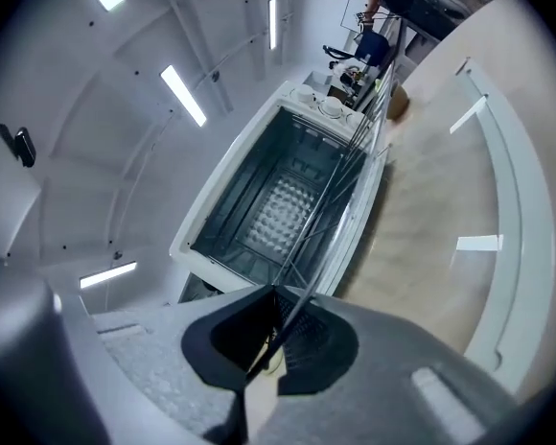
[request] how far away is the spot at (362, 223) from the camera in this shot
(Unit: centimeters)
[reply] ~19.6 cm
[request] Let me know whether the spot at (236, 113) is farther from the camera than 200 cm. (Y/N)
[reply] Y
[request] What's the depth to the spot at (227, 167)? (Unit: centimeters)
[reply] ~21.6 cm
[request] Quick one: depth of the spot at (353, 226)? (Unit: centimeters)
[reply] ~21.8 cm
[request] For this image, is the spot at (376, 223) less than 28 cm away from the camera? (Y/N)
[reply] Y
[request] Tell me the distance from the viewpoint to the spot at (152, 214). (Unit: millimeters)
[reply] ~2860 mm
